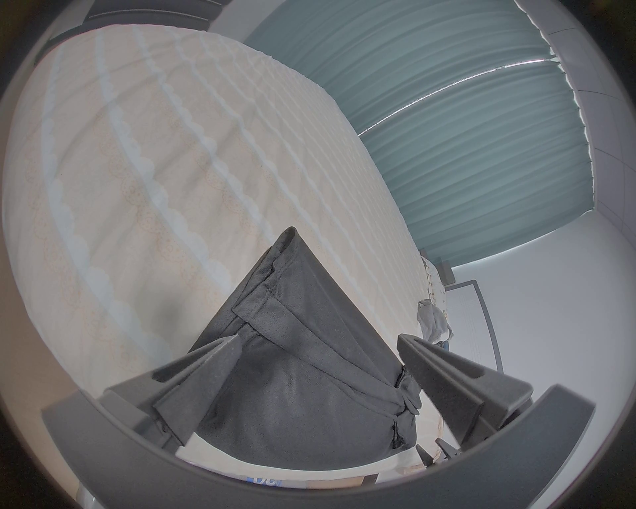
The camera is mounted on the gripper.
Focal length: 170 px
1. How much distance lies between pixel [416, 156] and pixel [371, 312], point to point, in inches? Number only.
59.9
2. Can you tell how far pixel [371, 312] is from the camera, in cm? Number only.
32.7
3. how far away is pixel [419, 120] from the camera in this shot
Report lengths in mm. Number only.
1047
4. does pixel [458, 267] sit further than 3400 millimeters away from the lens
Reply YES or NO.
NO
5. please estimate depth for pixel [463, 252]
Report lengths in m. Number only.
1.542
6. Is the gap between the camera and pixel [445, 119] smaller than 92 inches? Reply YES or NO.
YES
